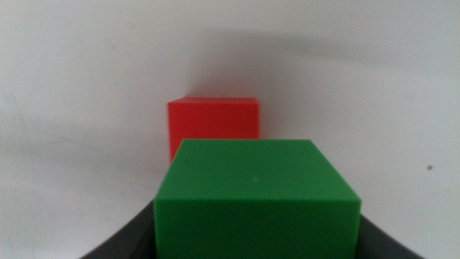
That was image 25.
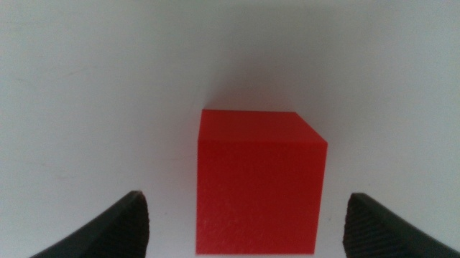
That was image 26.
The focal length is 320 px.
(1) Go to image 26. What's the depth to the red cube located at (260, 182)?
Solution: Somewhere near 11.8 centimetres.
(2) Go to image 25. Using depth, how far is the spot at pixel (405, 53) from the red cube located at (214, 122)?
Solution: About 13.3 centimetres apart.
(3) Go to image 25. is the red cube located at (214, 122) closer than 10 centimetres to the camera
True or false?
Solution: false
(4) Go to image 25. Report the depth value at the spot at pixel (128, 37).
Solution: The depth is 21.8 centimetres.
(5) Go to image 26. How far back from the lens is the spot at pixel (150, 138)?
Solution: The spot at pixel (150, 138) sits about 16.3 centimetres away.
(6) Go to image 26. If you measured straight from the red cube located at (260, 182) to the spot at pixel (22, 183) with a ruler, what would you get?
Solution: Around 12.4 centimetres.
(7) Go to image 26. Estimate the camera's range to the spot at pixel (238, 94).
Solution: I'd say 15.8 centimetres.
